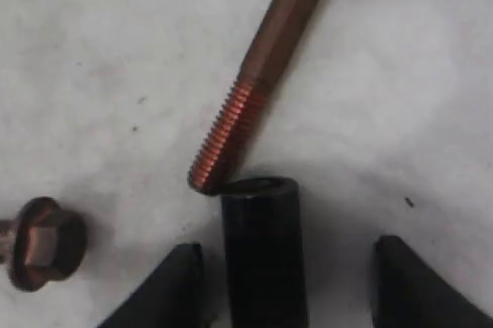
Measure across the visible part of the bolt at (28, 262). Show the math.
True size ≈ 1.8 cm
Edge pixels: (16, 218), (36, 290)
Size in pixels = √((36 − 16)² + (290 − 218)²) = 75 px
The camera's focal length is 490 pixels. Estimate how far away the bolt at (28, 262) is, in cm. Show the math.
Depth = focal length × true size / size in pixels = 490 × 1.8 / 75 = 11.8 cm
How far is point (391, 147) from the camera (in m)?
0.133
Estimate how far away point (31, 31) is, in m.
0.124
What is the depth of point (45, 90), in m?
0.126
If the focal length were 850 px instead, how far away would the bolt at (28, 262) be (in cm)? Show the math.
Depth = focal length × true size / size in pixels = 850 × 1.8 / 75 = 20.4 cm
